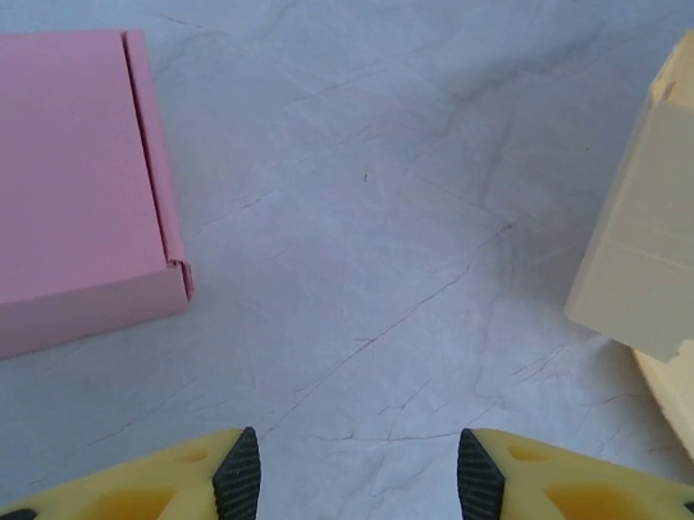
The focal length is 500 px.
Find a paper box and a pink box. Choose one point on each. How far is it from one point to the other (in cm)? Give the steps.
Paper box: pixel (672, 282), depth ≈ 16.7 cm
Pink box: pixel (69, 251), depth ≈ 15.4 cm
Difference across the image ≈ 19.5 cm
Depth difference = 16.7 - 15.4 = 1.3 cm
Total distance = √(difference across the image² + depth difference²) = √(19.5² + 1.3²) = 19.5 cm
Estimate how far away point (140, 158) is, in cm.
17.2
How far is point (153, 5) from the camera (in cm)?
26.0
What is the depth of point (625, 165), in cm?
15.2
